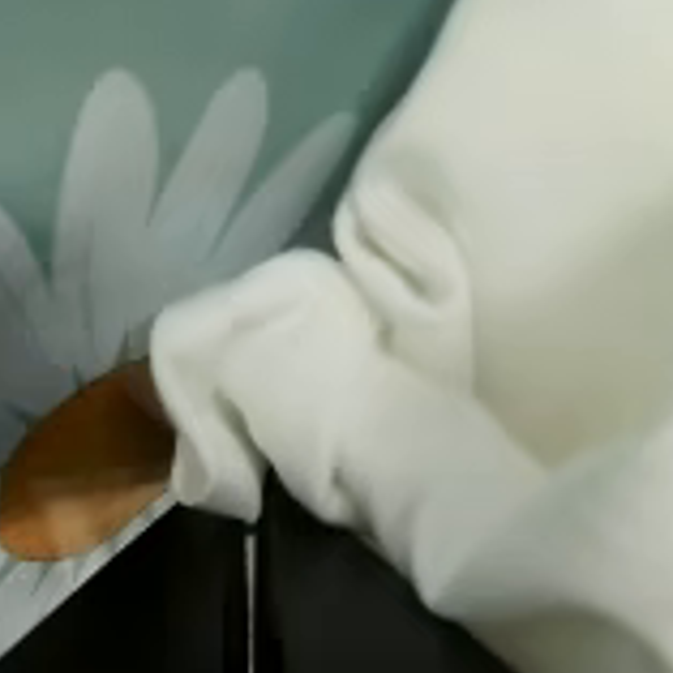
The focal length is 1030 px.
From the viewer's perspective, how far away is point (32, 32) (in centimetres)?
10.4

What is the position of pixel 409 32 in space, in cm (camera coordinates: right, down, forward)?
(1.0, -4.4, 15.0)

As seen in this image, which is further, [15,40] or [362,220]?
[362,220]

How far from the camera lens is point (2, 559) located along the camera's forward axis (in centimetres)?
15.0

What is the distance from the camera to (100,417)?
0.15 meters

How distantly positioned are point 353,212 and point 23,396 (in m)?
0.06

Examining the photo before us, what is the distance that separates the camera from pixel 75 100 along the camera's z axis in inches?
4.44

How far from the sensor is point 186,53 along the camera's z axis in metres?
0.12

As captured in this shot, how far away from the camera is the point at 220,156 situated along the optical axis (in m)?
0.14

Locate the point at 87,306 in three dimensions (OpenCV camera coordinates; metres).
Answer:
(-0.032, -0.004, 0.133)

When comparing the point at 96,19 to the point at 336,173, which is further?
the point at 336,173

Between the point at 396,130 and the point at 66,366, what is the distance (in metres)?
0.06

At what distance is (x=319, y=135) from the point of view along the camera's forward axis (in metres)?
0.15

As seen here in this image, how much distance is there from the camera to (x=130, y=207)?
0.13 m

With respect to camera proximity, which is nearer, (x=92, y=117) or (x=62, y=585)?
(x=92, y=117)

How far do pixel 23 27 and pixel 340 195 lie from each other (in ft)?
0.22

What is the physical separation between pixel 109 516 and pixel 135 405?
2.3 centimetres

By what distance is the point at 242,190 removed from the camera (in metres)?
0.14

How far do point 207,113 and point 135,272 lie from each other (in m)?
0.02

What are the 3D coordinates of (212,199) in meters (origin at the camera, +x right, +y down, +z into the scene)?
(-0.017, -0.019, 0.139)
